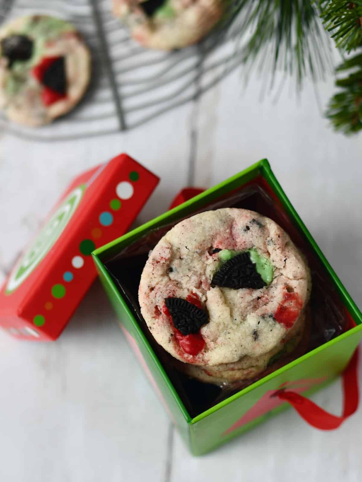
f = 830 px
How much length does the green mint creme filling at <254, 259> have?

Approximately 2.5 centimeters.

